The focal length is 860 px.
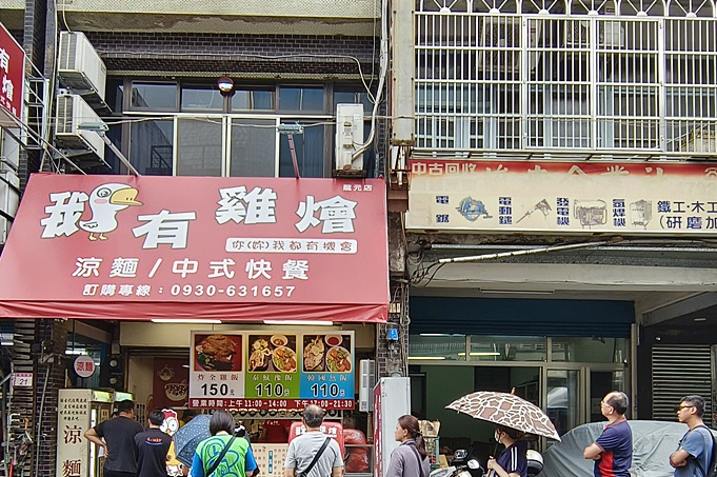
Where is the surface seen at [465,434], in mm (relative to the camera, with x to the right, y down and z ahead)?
(2013, 3674, 16062)

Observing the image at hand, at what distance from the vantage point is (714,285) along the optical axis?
1195 centimetres

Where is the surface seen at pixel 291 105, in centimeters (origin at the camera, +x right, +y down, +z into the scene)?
(-99, -194, 1273)

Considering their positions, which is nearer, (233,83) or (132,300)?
(132,300)

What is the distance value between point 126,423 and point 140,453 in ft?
1.64

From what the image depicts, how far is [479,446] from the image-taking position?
51.6 feet

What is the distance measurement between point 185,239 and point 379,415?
335 centimetres

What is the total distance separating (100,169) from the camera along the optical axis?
1220 cm

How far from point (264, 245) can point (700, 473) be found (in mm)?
5521

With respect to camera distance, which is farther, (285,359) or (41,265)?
(285,359)

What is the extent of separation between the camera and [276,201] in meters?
11.2

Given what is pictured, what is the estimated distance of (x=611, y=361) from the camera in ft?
50.9

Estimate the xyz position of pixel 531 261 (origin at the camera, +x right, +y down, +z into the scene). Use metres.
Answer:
(2.38, 0.32, 11.93)

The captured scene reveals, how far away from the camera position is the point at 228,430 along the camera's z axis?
315 inches

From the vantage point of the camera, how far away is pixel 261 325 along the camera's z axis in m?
12.9

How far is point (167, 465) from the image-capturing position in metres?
11.0

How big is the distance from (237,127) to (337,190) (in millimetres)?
2088

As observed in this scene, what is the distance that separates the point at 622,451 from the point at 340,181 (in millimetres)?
5220

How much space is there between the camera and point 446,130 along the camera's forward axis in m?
11.9

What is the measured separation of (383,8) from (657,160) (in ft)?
13.5
